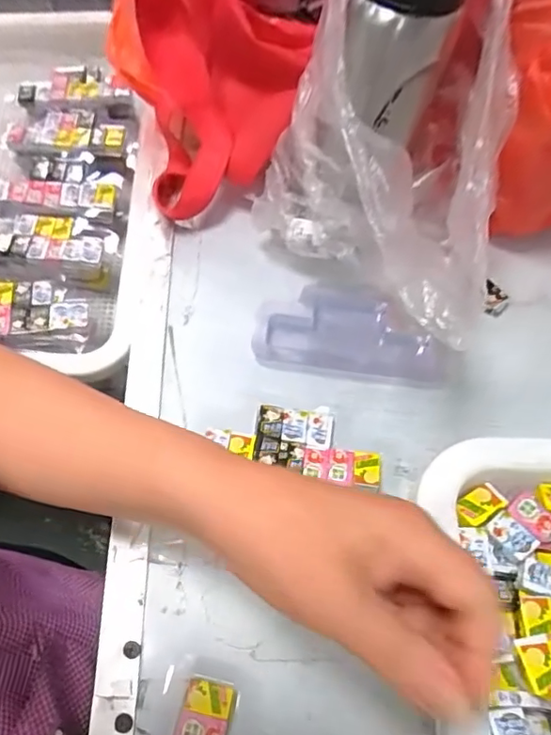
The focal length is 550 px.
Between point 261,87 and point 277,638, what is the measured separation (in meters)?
0.404

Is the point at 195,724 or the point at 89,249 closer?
the point at 195,724

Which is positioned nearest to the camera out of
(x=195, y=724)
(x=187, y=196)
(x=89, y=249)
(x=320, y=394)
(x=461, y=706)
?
(x=461, y=706)

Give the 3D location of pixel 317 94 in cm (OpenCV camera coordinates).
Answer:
(2.2, -15.8, 38.0)

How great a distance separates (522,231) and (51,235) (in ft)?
1.335

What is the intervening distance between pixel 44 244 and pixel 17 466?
29.3 centimetres

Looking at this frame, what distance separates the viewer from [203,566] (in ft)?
1.068

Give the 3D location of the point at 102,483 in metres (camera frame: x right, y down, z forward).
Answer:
(-0.085, 0.057, 0.256)

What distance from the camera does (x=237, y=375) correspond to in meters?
0.411

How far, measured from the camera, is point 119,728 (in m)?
0.264

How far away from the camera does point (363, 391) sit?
41.6 centimetres

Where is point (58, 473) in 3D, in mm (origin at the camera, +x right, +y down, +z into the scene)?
(-113, 56, 274)

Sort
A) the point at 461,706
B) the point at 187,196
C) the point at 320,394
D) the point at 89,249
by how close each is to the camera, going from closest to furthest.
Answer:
the point at 461,706 → the point at 320,394 → the point at 187,196 → the point at 89,249

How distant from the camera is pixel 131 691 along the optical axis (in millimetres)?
276

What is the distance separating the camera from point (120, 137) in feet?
1.975

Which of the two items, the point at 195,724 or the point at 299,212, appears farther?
the point at 299,212

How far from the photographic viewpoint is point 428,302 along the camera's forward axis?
1.043 ft

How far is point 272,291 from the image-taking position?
0.453 m

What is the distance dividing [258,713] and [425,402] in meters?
0.241

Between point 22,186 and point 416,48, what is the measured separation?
36.6 cm

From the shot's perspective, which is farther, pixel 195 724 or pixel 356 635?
pixel 195 724

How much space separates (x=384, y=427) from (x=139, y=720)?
0.251m

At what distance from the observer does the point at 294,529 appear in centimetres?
20.3
